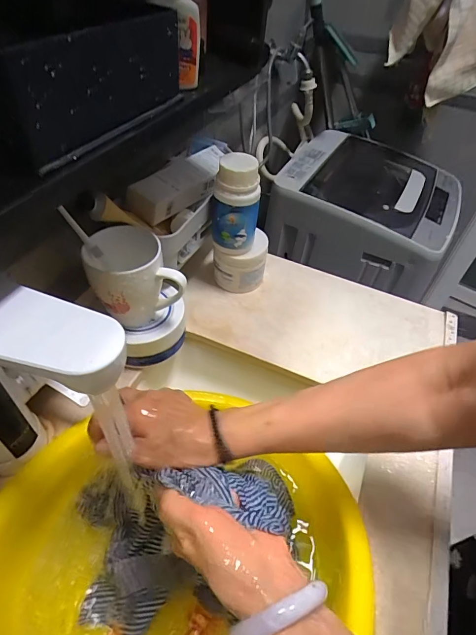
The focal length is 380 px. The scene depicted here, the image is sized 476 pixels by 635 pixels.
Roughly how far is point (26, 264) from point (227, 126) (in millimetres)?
499

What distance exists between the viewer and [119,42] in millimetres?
243

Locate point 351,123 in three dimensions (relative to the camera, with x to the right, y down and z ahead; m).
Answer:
(0.337, -0.575, 1.114)

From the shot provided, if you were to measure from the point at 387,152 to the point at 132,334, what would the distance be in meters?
0.982

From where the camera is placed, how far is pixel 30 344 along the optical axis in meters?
0.211

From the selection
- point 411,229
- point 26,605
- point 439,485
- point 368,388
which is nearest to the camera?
point 368,388

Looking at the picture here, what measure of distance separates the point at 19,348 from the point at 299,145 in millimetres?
1115

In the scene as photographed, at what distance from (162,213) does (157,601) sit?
43.1 centimetres

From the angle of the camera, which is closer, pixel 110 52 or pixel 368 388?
pixel 110 52

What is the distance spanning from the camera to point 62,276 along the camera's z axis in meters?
0.419

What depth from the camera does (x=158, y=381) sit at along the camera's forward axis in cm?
59.1

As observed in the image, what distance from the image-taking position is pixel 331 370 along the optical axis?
0.516m

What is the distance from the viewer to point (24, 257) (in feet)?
1.316

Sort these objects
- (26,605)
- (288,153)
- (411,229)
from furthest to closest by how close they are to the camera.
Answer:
(288,153) → (411,229) → (26,605)

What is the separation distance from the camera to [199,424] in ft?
1.082

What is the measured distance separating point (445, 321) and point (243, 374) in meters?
0.334

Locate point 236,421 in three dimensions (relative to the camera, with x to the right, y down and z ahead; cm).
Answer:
(-0.1, 9.0, 32.5)

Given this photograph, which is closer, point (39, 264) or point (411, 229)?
point (39, 264)

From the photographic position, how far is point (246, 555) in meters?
0.256

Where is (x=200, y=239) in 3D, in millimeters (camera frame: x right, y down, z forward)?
(-54, -112, 544)

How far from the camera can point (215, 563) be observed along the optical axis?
0.252 m

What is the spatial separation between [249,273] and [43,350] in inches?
15.63
